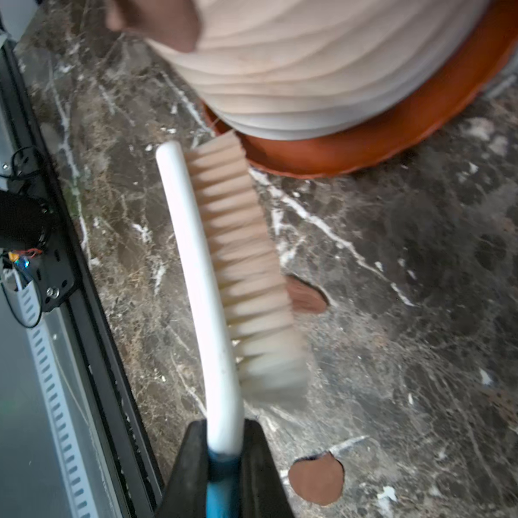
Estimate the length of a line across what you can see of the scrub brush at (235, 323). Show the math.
Actual size ≈ 2.9 cm
Opposite edges: (195, 329), (292, 315)
Size in the image = √((292 − 195)² + (329 − 315)²) = 98 px
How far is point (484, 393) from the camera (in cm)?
16.6
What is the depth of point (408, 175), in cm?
19.1
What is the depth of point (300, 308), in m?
0.214
